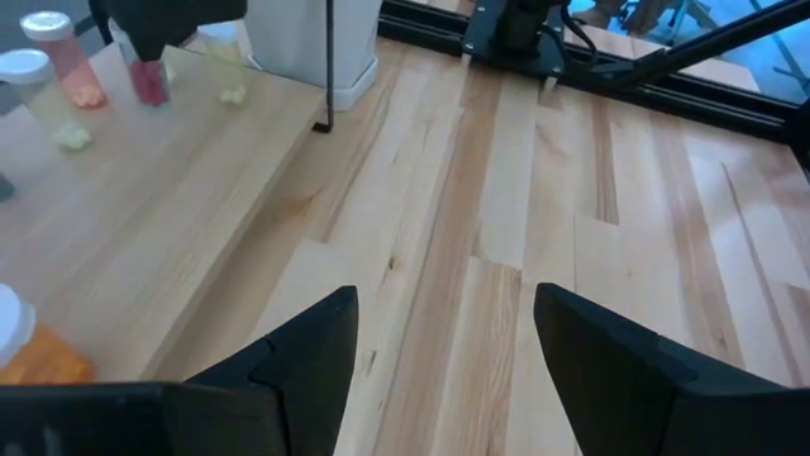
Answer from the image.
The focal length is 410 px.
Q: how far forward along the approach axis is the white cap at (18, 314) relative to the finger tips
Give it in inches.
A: 1.4 in
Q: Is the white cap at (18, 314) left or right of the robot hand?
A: Left
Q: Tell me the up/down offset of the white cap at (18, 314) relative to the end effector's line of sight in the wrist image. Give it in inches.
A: 1.0 in down
